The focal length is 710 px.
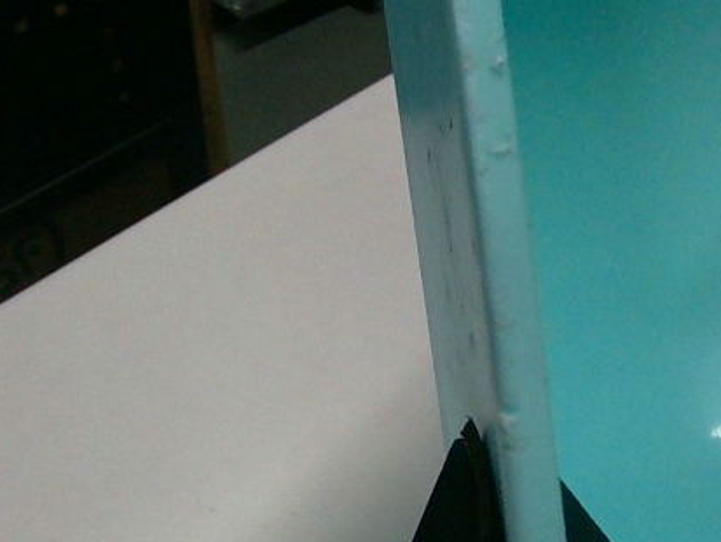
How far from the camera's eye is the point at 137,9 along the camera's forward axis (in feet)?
2.297

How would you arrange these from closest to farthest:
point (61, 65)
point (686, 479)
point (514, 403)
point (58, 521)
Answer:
point (514, 403) < point (686, 479) < point (58, 521) < point (61, 65)

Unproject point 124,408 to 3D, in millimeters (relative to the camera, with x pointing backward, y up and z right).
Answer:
(-346, -66, -112)

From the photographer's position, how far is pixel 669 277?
0.543 ft

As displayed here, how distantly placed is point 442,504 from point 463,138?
0.042 m

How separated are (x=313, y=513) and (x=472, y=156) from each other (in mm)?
278

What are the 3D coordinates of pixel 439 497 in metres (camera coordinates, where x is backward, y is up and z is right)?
(-0.082, -0.027, 0.009)

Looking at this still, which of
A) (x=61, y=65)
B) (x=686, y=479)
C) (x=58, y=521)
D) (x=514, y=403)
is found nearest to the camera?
(x=514, y=403)

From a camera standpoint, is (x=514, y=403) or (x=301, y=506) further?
(x=301, y=506)

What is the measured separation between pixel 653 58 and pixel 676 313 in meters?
0.061

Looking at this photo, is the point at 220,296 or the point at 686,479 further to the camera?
the point at 220,296

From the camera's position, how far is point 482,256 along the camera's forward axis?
0.062 meters

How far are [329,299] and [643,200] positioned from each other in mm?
245

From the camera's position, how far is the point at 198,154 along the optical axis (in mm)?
852

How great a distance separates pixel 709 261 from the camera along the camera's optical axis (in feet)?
0.546

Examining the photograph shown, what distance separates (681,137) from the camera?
165 mm

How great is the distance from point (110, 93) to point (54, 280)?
1.275 feet

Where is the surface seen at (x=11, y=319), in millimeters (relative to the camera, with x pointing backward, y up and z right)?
(-378, -25, -178)

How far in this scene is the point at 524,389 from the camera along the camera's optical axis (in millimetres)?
66

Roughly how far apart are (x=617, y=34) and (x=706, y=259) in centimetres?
5.8

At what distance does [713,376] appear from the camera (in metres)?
0.166

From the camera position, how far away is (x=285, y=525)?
0.309 metres

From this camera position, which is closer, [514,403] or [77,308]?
[514,403]
